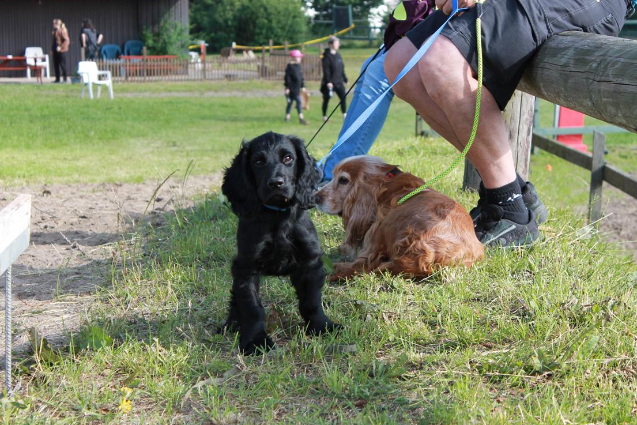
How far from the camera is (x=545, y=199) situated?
20.4 feet

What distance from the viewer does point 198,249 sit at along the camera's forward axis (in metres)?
4.62

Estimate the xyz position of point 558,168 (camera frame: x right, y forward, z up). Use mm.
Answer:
(4234, 12471, 772)

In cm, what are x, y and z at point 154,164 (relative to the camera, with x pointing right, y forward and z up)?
(-221, 947, 64)

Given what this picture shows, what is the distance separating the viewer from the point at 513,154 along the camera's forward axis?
5245 mm

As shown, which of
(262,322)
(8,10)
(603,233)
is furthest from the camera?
(8,10)

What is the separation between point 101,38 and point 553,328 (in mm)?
28882

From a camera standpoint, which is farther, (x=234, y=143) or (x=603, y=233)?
(x=234, y=143)

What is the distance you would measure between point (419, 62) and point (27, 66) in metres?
28.3

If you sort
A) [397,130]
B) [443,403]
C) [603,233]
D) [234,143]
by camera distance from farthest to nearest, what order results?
[397,130], [234,143], [603,233], [443,403]

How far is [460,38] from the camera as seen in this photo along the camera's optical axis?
3633 mm

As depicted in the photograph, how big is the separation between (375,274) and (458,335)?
90cm

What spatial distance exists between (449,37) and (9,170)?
6527 millimetres

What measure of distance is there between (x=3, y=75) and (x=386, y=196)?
30.3 m

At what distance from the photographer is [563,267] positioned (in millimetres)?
3921

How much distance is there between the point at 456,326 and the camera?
3.22 m

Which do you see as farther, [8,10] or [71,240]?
[8,10]

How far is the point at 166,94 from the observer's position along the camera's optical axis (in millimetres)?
23284

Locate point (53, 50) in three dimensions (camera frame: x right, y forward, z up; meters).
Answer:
(-9.92, 26.36, 6.07)

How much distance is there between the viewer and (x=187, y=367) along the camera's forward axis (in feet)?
9.84

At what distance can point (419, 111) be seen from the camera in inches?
170

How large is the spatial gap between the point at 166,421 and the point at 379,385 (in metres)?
0.84

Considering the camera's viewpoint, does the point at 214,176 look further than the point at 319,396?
Yes
